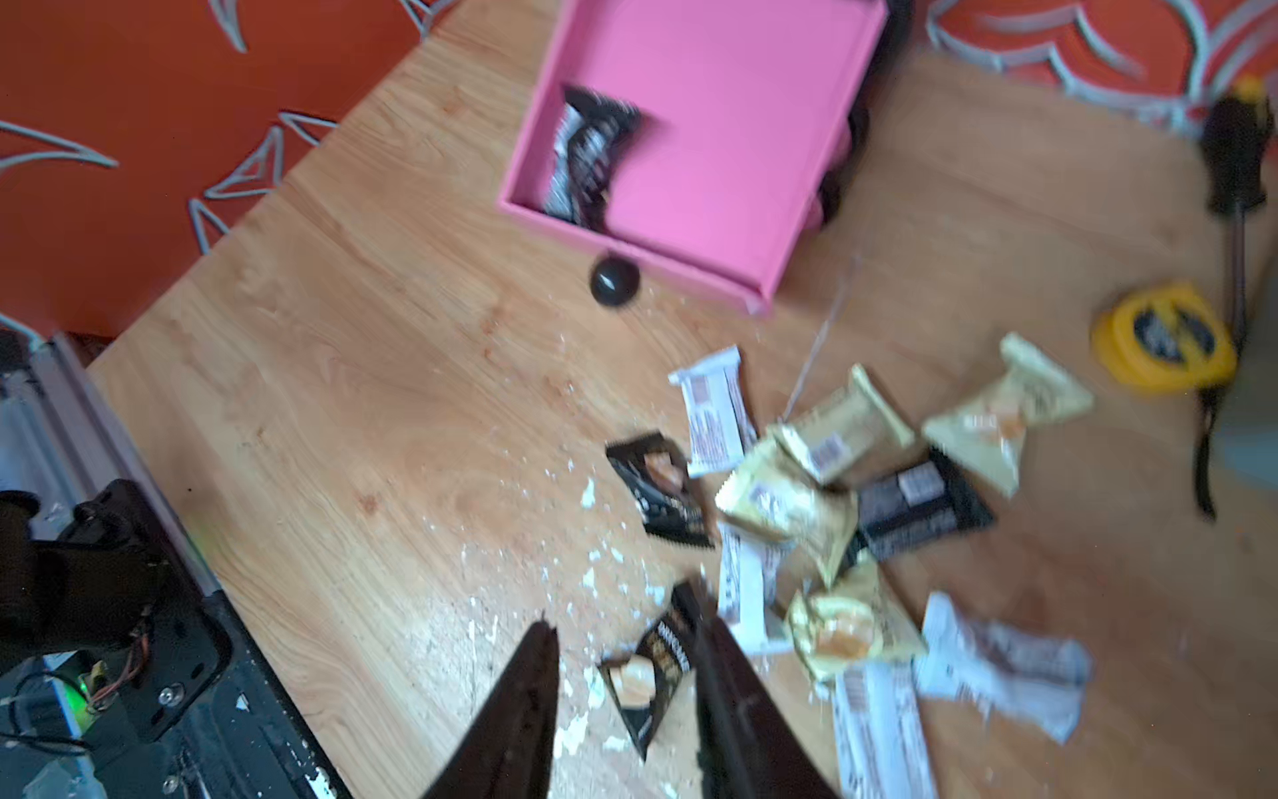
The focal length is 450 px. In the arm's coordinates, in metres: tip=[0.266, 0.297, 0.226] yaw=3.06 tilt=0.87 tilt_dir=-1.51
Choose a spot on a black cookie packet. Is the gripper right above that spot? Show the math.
Black cookie packet: pixel (667, 639)
Spot straight below the gripper: (677, 609)
Error right in the image ≈ -0.006 m
Error up in the image ≈ -0.015 m
Image right, in the arm's axes = (cos(yaw), sin(yaw)) = (cos(3.06), sin(3.06)) = (-0.997, 0.082)
Image up, in the arm's axes = (-sin(yaw), cos(yaw)) = (-0.082, -0.997)
Move = error right * image right + error up * image up = -0.006 * (-0.997, 0.082) + (-0.015) * (-0.082, -0.997) = (0.007, 0.014) m
Goal = tip + move = (0.266, 0.297) + (0.007, 0.014) = (0.273, 0.311) m
Distance to move = sqrt(0.007^2 + 0.014^2) = 0.016 m
Lined up (within 0.02 m)? 0.016 < 0.02, so yes
